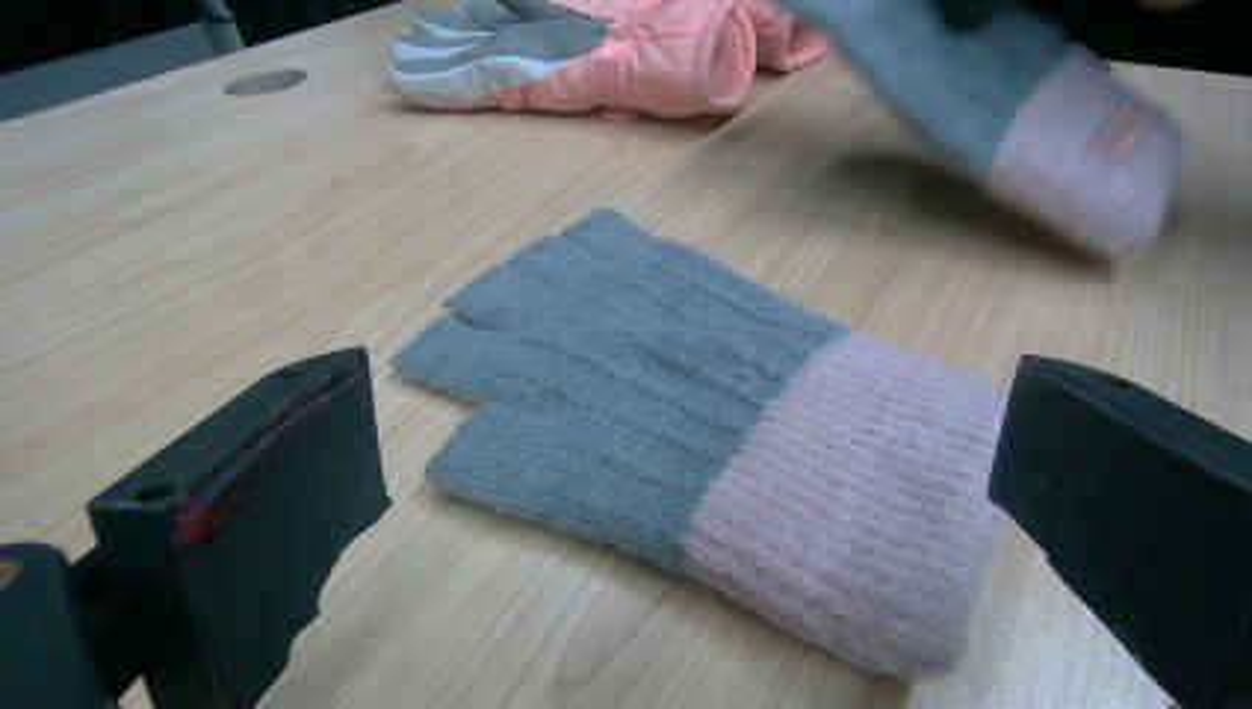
Prompt: Longest side of the glove at (701, 429) — how long (millimeters)? Digits only.
Response: 153

Prompt: How far from the camera would you say the glove at (701, 429) is (millimeters)? Digits only.
Response: 152

